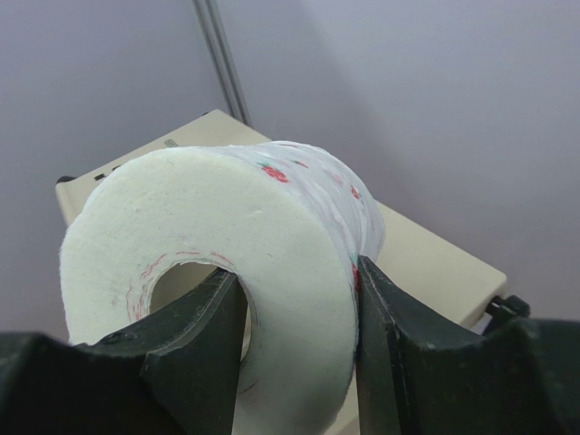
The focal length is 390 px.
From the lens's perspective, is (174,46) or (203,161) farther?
(174,46)

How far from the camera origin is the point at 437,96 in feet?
1.637

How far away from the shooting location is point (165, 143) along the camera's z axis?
0.538m

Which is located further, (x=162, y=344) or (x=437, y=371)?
(x=162, y=344)

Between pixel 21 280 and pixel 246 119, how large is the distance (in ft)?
1.704

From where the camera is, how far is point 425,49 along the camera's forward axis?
0.475 m

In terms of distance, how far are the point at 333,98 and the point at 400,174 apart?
0.165 m

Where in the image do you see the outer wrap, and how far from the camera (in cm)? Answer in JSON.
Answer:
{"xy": [298, 269], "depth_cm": 11.1}

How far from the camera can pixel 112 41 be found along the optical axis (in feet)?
2.095

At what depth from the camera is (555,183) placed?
17.99 inches

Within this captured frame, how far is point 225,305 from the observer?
9.9 cm

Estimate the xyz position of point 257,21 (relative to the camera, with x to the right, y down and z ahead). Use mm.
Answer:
(-54, -332, 656)

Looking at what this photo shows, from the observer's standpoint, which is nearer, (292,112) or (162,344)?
(162,344)

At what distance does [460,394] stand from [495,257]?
24.27 inches

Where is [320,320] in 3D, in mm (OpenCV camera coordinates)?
(9, 30, 113)

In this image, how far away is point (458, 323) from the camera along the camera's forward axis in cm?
24.1

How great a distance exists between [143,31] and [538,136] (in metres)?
0.625

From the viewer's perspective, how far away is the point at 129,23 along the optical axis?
25.49 inches
